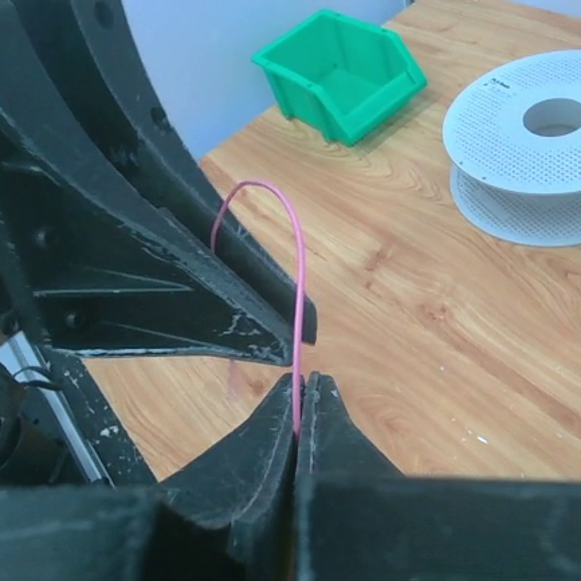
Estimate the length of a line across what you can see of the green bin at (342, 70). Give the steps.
Physical size ≈ 16.9 cm
Edge pixels: (282, 113), (398, 35)
Apparent size = √((398 - 282)² + (113 - 35)²) = 140 px
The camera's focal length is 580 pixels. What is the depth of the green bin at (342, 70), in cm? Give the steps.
Depth = focal length × physical size / apparent size = 580 × 16.9 / 140 = 70.0 cm
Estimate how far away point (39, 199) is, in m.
0.16
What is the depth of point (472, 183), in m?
0.58
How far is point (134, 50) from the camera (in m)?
0.17
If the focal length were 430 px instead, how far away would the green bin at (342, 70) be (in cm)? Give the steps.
Depth = focal length × physical size / apparent size = 430 × 16.9 / 140 = 51.9 cm
